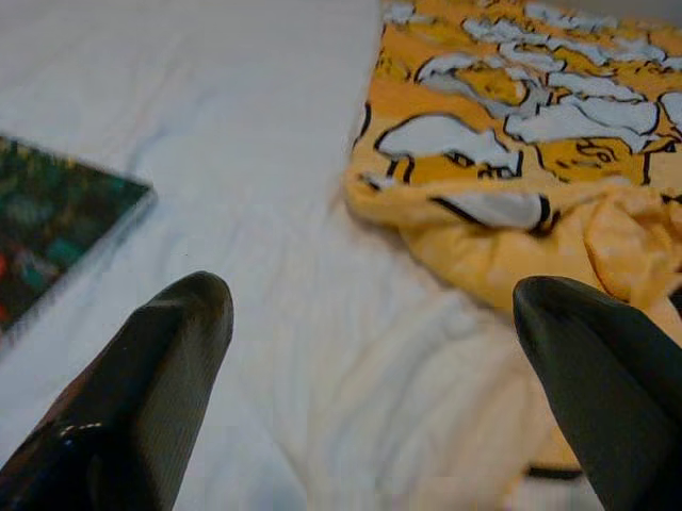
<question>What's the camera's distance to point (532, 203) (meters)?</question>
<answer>0.280 meters.</answer>
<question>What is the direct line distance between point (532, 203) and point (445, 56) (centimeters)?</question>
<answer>43.3 centimeters.</answer>
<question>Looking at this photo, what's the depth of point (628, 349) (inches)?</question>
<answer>2.6 inches.</answer>
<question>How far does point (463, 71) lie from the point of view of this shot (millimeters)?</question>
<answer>587 millimeters.</answer>
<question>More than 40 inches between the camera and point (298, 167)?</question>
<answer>No.</answer>
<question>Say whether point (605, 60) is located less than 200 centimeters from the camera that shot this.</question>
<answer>Yes.</answer>
